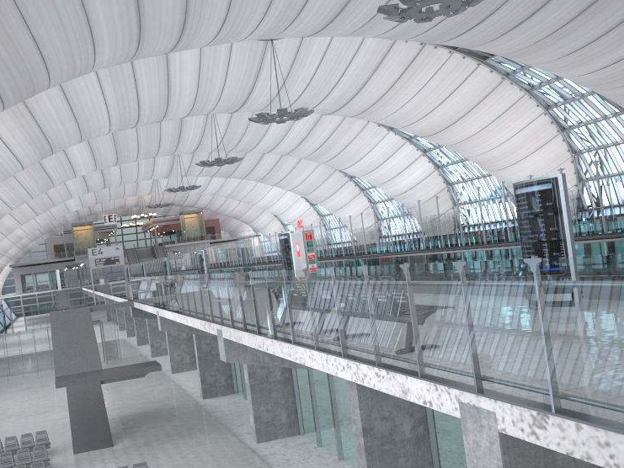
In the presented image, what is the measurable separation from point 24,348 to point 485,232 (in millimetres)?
41694

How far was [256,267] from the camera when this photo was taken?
99.8ft

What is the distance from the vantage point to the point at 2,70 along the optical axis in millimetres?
28123

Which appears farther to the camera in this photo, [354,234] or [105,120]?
[105,120]

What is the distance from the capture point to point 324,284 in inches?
354

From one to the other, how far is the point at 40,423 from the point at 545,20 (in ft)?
101

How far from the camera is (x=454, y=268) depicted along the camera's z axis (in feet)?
19.9

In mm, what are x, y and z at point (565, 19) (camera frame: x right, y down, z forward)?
(12374, -10472, 37012)

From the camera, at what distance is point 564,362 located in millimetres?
4872

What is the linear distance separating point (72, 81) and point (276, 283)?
3578 cm

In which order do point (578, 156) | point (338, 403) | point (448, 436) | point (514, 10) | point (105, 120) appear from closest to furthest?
point (448, 436), point (338, 403), point (514, 10), point (105, 120), point (578, 156)

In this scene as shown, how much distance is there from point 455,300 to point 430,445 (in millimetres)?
11232

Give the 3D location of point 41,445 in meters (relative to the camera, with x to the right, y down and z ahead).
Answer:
(-9.11, 7.14, 24.83)

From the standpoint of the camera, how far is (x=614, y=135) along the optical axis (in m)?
52.1

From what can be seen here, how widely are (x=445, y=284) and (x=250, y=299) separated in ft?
22.0

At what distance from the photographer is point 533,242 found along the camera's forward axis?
1072 cm

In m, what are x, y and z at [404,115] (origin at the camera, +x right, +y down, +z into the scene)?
(6.90, -8.83, 56.11)

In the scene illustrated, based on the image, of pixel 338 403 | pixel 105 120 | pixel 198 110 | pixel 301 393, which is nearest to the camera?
pixel 338 403

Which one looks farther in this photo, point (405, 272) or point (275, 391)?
point (275, 391)

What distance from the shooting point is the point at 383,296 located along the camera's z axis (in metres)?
7.42

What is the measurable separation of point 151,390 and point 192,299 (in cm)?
2248

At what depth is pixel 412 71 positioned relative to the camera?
51.1 m

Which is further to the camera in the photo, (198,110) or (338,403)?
(198,110)
